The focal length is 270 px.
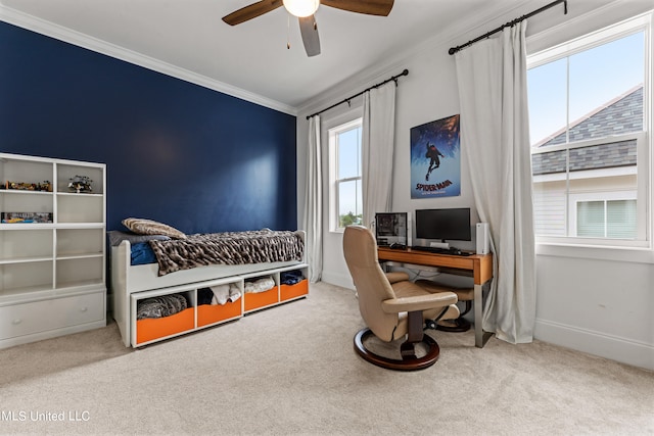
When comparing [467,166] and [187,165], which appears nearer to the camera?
[467,166]

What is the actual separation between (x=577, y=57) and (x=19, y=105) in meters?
4.84

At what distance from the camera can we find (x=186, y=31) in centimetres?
269

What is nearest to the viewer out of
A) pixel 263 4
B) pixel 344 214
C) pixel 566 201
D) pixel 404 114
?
pixel 263 4

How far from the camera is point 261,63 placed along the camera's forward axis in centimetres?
328

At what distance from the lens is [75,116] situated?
274 cm

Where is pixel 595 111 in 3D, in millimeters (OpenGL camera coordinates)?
(2081, 824, -2111)

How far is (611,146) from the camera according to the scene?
80.0 inches

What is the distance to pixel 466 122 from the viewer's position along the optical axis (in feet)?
8.32

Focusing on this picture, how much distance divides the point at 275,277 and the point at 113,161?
216cm

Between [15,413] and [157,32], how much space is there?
3140 mm

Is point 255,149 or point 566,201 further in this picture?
point 255,149

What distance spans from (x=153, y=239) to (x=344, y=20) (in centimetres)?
261

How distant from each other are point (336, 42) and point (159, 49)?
1.94 m

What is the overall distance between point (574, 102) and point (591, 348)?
6.27ft

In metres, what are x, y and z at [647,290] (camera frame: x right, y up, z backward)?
(2.15, -0.49, -1.83)

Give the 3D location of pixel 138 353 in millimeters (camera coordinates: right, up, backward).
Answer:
(-1418, -1022, -2047)

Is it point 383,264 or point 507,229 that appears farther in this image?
point 383,264

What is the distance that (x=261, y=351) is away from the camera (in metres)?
2.08

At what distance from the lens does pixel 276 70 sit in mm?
3449

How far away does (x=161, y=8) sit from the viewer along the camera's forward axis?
7.86 feet

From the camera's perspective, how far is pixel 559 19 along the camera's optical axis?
211 cm

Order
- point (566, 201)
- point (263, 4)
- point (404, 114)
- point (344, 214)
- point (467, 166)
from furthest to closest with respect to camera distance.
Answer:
point (344, 214), point (404, 114), point (467, 166), point (566, 201), point (263, 4)
